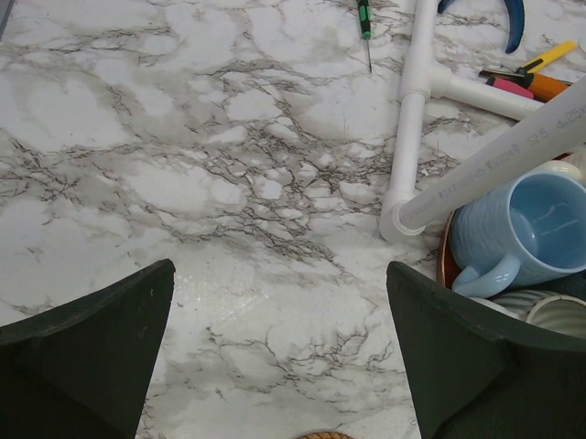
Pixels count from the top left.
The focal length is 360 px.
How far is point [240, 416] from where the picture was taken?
30.4 centimetres

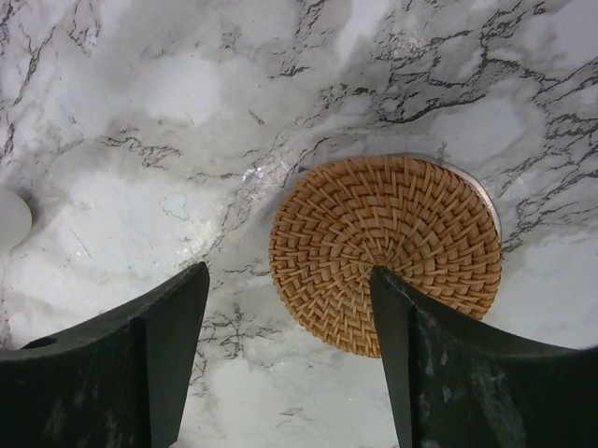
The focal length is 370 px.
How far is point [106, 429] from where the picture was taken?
7.4 centimetres

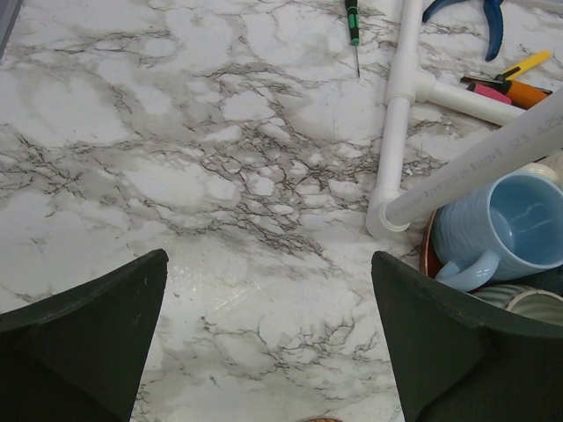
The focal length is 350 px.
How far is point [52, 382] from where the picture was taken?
7.6 centimetres

